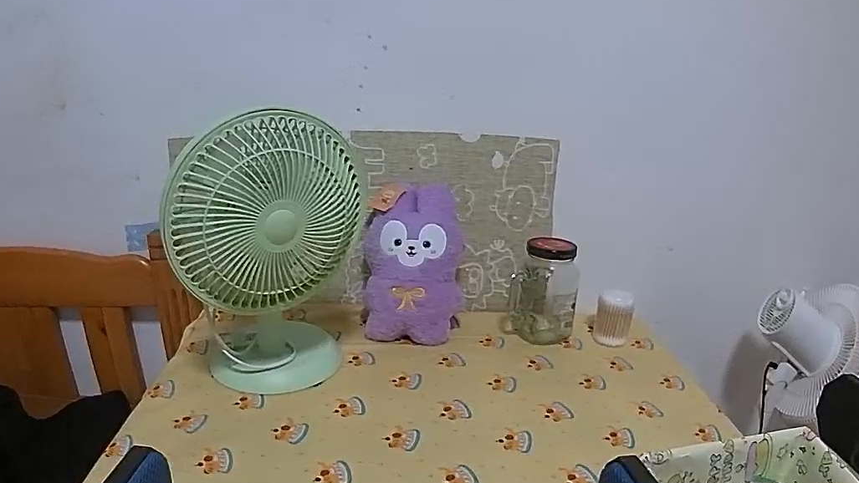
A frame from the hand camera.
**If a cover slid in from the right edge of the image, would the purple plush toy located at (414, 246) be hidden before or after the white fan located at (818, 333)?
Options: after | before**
after

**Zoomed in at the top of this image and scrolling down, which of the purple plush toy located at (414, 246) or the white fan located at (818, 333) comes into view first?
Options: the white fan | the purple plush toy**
the purple plush toy

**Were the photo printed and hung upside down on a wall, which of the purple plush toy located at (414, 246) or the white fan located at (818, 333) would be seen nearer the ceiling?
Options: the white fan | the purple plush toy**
the white fan

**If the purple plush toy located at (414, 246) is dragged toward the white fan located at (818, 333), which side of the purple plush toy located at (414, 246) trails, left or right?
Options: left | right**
left

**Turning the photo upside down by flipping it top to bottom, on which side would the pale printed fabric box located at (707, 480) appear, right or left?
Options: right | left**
right

